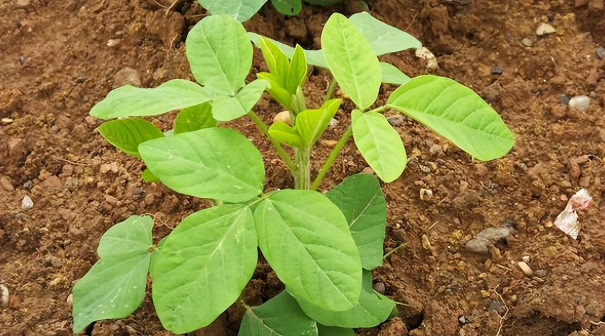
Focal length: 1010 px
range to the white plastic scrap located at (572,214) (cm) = 60.1
